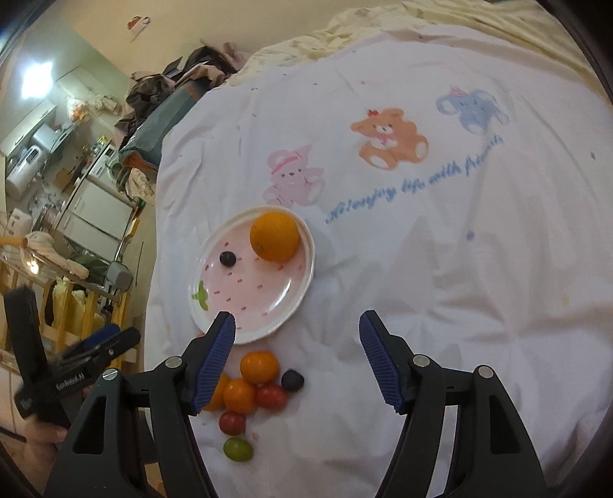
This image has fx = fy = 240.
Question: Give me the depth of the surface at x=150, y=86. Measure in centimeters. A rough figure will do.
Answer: About 59 cm

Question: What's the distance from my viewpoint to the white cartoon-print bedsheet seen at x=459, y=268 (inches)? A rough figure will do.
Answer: About 7 in

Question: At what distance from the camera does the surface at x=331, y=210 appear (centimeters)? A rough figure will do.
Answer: About 30 cm

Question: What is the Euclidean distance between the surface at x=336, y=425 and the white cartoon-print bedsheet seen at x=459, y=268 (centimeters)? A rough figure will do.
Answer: About 19 cm

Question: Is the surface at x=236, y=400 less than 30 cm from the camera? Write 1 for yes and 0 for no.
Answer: 1

